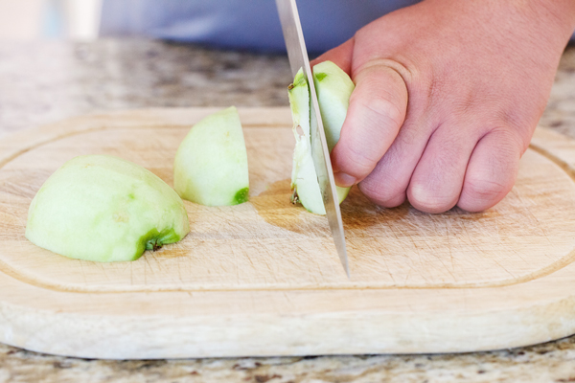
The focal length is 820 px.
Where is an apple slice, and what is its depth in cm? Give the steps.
Position in the image: (104, 211)
Endpoints: (28, 211), (185, 211)
Span in pixels = 185 − 28 = 157 px
Actual span ≈ 7.0 cm
Depth = focal length × actual span / span in pixels = 820 × 7.0 / 157 = 36.6 cm
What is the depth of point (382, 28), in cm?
42.4
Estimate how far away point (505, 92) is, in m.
0.401
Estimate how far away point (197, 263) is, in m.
0.362
